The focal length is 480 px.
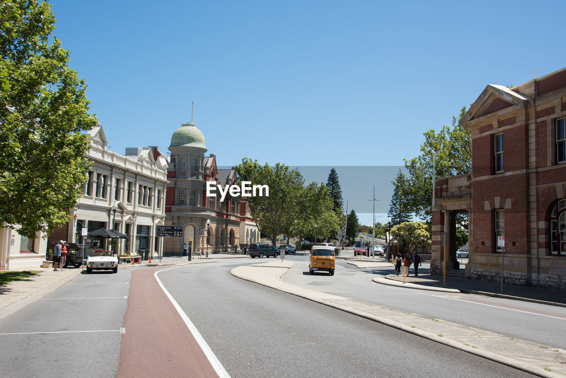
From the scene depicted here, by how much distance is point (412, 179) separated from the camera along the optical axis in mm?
44944

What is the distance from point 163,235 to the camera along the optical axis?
4831 cm

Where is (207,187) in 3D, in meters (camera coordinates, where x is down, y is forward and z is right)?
(-0.27, 65.58, -10.37)

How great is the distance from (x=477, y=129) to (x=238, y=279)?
16.9 meters

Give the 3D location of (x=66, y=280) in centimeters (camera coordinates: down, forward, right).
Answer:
(472, 2464, -1120)

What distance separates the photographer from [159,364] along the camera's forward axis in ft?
24.7

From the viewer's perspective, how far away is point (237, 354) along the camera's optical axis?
815 centimetres

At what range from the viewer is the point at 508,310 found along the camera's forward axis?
15655mm

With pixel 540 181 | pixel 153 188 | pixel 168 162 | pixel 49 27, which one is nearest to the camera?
pixel 49 27

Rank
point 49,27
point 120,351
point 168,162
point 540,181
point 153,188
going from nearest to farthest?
point 120,351 → point 49,27 → point 540,181 → point 153,188 → point 168,162

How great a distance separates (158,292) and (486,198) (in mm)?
19193

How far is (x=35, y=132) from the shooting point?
1923 centimetres

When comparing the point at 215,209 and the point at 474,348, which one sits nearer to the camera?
the point at 474,348

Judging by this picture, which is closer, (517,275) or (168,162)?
(517,275)

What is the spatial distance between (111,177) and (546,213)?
3561 centimetres

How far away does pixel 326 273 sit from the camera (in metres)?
34.5

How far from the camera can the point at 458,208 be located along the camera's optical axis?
3207cm

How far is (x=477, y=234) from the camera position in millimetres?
28180

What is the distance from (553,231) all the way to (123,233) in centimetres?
3661

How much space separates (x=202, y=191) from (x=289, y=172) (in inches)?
734

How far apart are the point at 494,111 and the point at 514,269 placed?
29.5ft

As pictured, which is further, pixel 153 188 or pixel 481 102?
pixel 153 188

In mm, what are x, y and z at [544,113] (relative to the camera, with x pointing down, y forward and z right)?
(-3840, 24093, 13332)
